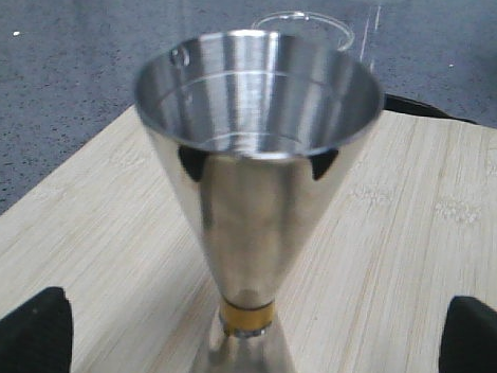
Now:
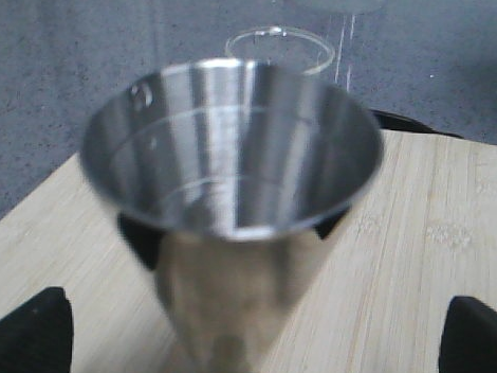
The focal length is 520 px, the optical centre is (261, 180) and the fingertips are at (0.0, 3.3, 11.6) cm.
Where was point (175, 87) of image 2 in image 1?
[209, 51]
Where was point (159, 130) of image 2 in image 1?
[194, 88]
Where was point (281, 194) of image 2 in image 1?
[296, 146]
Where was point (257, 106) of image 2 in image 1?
[278, 71]
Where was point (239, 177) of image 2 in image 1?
[261, 133]
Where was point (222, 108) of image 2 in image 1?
[248, 72]
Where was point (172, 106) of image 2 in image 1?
[207, 68]
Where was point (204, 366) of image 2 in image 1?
[229, 288]
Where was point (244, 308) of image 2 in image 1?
[264, 226]
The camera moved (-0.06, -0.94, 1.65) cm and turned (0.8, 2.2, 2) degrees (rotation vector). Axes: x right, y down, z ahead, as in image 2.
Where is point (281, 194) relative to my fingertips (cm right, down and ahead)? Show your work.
In image 1: (296, 146)
Lens distortion: small
With the camera's turn undone = (296, 146) rotated by (-0.8, -2.2, -2) degrees = (275, 152)
Parallax in y = 152 − 194 = -42 px
Pixels from centre = 152 − 180 = -28 px
Depth = (focal length × move down − pixels from centre × move ahead) / parallax = (520 × (-0.94) − (-28) × 1.65) / (-42) = (-488.8 − (-46.2)) / (-42) = -442.6 / (-42) = 10.5 cm
Right of the camera = (x − centre x) × depth / focal length = (281 − 261) × 10.5 / 520 = 0.4 cm
Down from the camera = (y − centre y) × depth / focal length = (194 − 180) × 10.5 / 520 = 0.3 cm
From the fingertips = (right, down, depth) − fingertips = (0.4, 0.3, 10.5) − (0.0, 3.3, 11.6) = (0.4, -3.0, -1.1) cm
Between the fingers? no
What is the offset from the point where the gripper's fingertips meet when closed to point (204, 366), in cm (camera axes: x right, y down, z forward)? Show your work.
In image 1: (229, 288)
Lens distortion: small
With the camera's turn undone = (229, 288) rotated by (-0.8, -2.2, -2) degrees = (213, 297)
Parallax in y = 297 − 366 = -69 px
Pixels from centre = 297 − 180 = 117 px
Depth = (focal length × move down − pixels from centre × move ahead) / parallax = (520 × (-0.94) − 117 × 1.65) / (-69) = (-488.8 − 193.05) / (-69) = -681.85 / (-69) = 9.9 cm
Right of the camera = (x − centre x) × depth / focal length = (204 − 261) × 9.9 / 520 = -1.1 cm
Down from the camera = (y − centre y) × depth / focal length = (366 − 180) × 9.9 / 520 = 3.5 cm
From the fingertips = (right, down, depth) − fingertips = (-1.1, 3.5, 9.9) − (0.0, 3.3, 11.6) = (-1.1, 0.2, -1.7) cm
Between the fingers? yes
